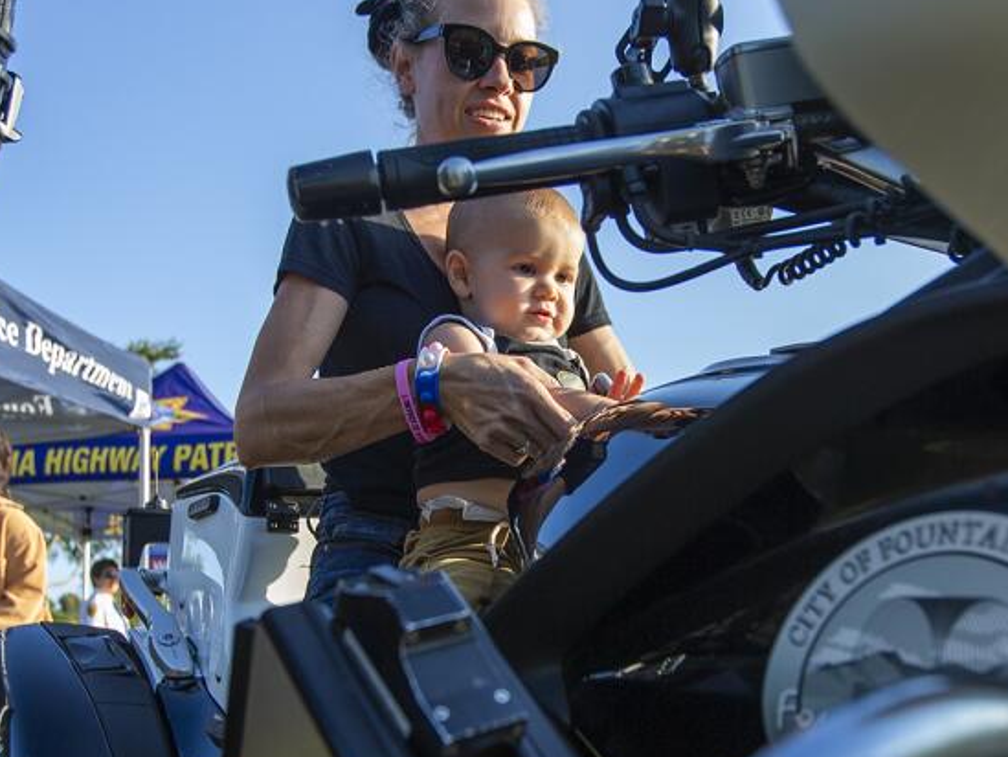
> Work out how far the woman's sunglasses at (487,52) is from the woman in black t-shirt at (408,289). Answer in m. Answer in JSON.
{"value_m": 0.25}
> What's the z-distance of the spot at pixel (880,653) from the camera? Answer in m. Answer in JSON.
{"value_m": 0.68}
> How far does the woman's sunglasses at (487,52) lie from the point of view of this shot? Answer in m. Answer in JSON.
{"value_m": 1.39}
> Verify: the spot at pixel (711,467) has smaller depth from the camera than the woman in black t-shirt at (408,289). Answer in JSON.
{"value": true}
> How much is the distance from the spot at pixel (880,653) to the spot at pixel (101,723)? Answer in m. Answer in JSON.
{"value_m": 0.96}
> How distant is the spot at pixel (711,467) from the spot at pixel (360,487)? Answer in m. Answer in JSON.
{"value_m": 0.79}
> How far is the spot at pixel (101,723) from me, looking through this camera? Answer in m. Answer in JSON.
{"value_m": 1.44}
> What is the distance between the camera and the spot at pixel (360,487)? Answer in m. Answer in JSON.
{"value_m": 1.49}
